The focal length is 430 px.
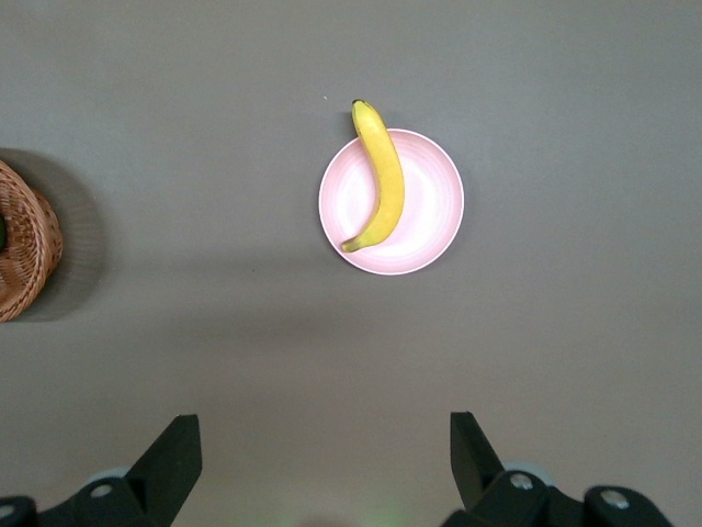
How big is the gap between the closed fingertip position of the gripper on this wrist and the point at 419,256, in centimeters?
44.8

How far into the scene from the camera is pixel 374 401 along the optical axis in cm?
64.4

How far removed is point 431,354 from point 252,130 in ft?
1.346

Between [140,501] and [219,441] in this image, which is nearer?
[140,501]

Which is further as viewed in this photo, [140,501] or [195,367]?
[195,367]

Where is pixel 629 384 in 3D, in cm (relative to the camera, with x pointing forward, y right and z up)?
(63.0, 41.3, -17.9)

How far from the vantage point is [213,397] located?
649mm

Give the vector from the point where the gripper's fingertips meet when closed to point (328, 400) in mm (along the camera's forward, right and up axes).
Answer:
(481, -28, -145)

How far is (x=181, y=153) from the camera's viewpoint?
0.592m

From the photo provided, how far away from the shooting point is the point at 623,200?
58.8 centimetres

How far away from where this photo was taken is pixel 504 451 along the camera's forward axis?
65.2 cm

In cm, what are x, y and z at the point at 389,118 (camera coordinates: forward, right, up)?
(57.9, 4.9, 20.1)

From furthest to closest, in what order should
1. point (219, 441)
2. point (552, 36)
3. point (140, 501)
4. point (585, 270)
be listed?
1. point (219, 441)
2. point (585, 270)
3. point (552, 36)
4. point (140, 501)

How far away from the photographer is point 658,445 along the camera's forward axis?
0.645 metres

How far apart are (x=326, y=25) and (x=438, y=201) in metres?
0.278

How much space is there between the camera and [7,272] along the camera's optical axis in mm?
605

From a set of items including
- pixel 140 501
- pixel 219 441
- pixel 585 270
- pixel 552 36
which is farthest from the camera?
pixel 219 441

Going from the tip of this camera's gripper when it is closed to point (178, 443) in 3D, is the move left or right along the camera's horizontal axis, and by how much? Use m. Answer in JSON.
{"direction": "left", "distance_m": 0.043}

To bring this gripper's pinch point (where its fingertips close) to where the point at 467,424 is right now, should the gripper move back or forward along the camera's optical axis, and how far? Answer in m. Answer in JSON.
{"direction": "back", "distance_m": 0.030}

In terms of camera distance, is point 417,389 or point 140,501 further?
point 417,389

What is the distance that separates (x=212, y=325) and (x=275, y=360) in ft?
0.355

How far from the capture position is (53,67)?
577mm

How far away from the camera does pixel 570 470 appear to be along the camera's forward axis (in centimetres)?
65.4

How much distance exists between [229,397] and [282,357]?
0.106 metres

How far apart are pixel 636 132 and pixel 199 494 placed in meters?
0.845

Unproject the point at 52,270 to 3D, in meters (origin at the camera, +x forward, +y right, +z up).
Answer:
(0.596, -0.427, -0.008)

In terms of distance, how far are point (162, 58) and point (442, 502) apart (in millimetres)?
775
